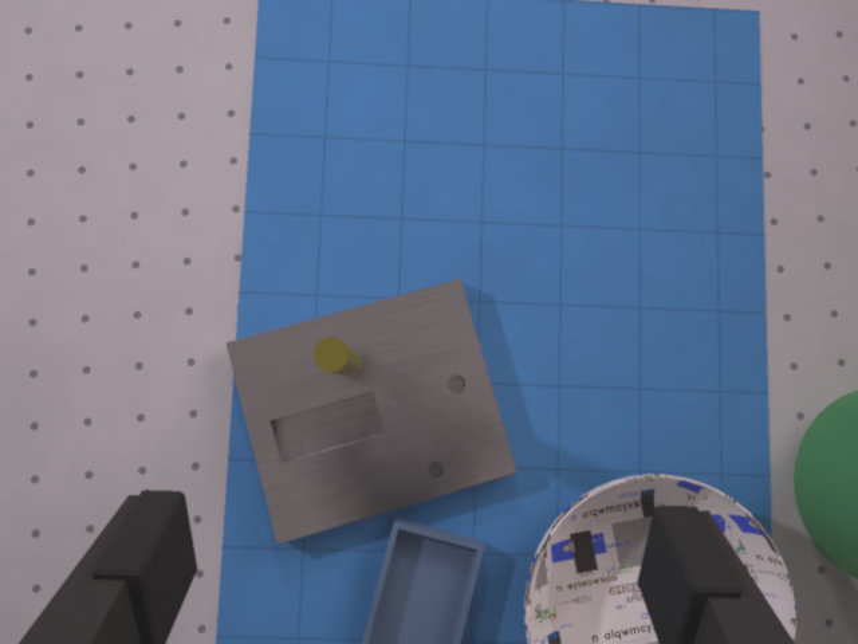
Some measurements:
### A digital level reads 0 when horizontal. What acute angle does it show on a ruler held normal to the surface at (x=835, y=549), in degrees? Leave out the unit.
0

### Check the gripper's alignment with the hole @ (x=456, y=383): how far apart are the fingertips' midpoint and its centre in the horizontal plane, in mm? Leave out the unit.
35

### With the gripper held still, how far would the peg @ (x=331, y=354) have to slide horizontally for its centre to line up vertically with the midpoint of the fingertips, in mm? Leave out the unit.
47

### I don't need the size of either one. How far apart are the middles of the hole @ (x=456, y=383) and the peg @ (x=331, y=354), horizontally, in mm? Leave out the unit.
51

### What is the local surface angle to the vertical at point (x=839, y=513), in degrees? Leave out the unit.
0

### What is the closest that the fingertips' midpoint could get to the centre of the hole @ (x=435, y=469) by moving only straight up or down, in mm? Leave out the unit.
16

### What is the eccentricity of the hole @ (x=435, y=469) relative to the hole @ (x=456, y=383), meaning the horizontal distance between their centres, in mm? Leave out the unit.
39

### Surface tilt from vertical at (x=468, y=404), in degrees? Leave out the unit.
90

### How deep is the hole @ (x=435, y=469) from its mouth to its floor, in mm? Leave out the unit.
6

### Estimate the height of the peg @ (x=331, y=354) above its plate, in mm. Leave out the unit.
68

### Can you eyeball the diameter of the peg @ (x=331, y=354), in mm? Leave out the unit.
12

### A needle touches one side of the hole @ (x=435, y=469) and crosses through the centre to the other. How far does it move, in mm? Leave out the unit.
7

